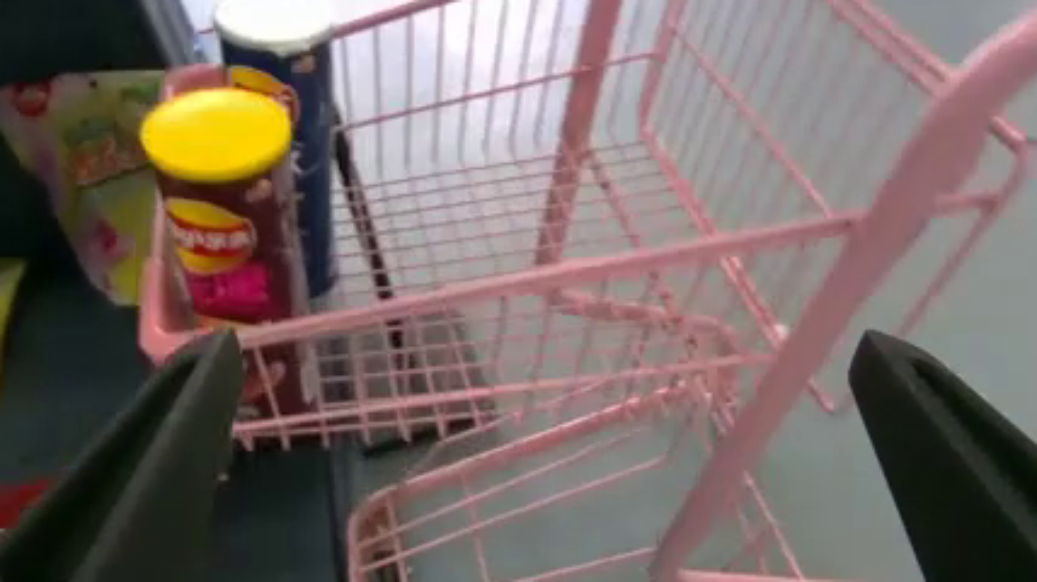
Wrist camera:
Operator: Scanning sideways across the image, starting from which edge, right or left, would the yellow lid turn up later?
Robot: right
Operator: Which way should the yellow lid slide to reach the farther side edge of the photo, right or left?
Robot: right
